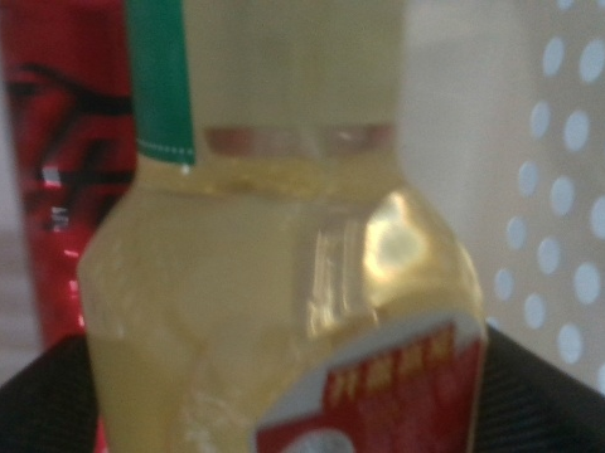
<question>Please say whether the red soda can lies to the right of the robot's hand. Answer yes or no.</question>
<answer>No</answer>
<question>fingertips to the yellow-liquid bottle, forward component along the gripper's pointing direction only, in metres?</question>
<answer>0.043 m</answer>
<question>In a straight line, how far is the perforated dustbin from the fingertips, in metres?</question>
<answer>0.138 m</answer>
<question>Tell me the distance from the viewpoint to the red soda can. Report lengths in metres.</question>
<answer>0.195 m</answer>
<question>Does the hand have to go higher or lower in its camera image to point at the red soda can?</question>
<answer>Up</answer>
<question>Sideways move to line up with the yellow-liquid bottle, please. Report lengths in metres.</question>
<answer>Right 0.003 m</answer>
